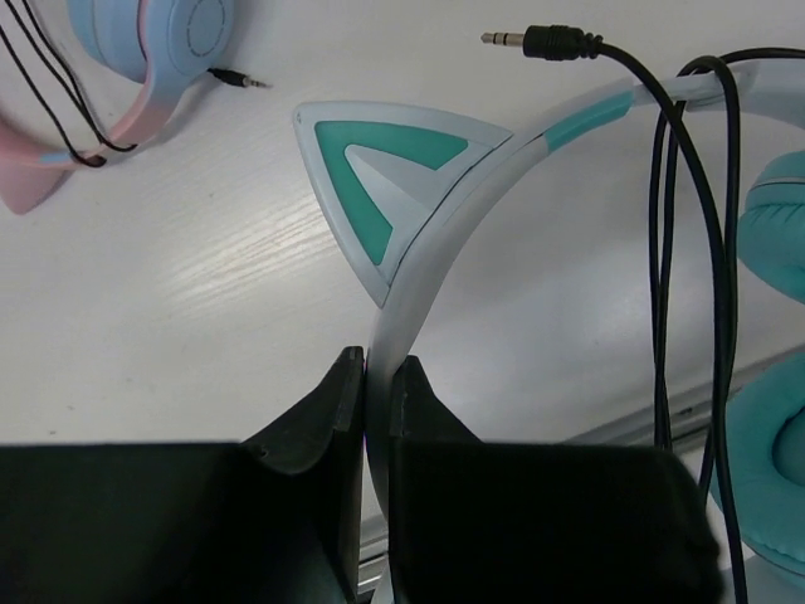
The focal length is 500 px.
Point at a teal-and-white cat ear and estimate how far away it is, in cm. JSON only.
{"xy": [384, 164], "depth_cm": 11.8}
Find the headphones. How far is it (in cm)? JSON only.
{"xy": [160, 44], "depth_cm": 24.9}
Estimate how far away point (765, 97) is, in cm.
12.2
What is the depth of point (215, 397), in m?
0.356
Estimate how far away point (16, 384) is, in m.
0.355
